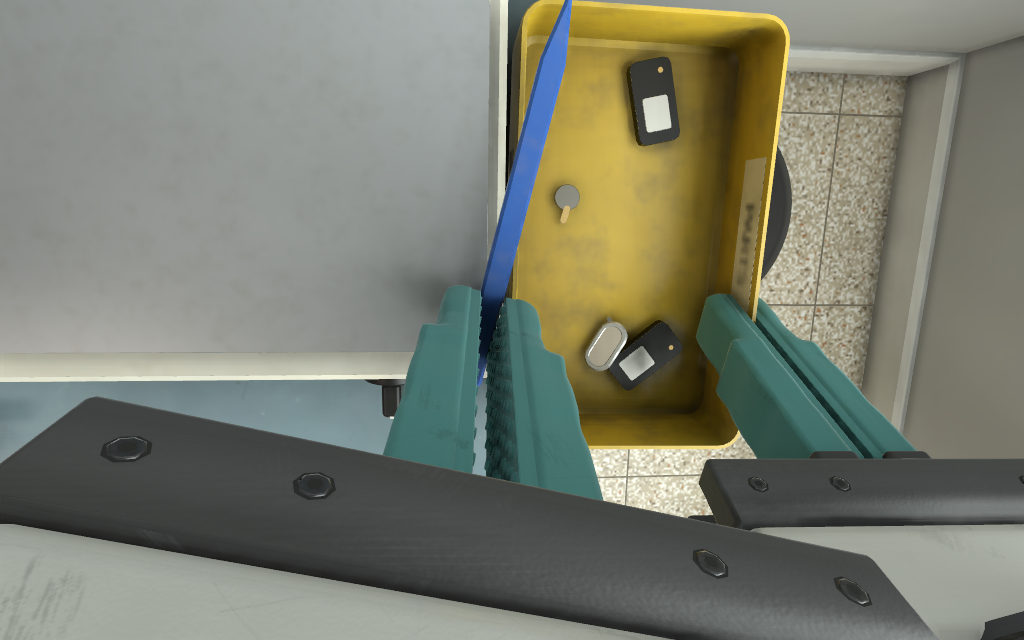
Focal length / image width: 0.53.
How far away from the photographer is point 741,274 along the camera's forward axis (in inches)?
9.20

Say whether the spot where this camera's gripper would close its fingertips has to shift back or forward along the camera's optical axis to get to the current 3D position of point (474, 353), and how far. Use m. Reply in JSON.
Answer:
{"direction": "back", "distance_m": 0.050}

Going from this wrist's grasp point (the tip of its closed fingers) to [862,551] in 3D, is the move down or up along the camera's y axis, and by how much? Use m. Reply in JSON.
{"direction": "down", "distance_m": 0.047}

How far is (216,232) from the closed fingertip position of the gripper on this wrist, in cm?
9.4

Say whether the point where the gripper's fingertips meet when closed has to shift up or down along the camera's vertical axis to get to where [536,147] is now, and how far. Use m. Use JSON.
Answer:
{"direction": "up", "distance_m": 0.056}

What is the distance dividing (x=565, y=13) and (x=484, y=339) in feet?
0.338

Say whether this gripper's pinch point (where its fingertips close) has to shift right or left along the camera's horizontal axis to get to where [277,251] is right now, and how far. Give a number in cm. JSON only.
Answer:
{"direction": "left", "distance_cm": 7.0}

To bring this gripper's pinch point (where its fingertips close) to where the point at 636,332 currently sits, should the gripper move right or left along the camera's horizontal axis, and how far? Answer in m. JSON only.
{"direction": "right", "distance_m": 0.067}

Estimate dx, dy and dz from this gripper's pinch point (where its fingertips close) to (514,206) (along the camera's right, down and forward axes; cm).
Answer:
(1.0, -3.8, -0.8)

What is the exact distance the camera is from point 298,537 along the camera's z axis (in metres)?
0.058

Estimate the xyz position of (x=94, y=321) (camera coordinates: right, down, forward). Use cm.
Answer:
(-14.1, 0.1, 18.8)

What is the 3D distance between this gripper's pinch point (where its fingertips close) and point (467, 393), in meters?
0.069

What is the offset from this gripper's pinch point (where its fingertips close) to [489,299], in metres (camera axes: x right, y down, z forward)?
(0.002, -0.009, -0.003)

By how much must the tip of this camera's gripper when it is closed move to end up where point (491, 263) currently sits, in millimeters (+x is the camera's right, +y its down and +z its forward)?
(3, -20, -5)

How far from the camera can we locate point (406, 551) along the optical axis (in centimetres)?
6.0

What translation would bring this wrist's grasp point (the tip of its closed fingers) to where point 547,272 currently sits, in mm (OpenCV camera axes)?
(25, -24, 67)

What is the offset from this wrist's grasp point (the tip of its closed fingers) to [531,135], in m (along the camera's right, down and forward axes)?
(0.015, -0.059, -0.012)

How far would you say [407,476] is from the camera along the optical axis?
0.071 metres
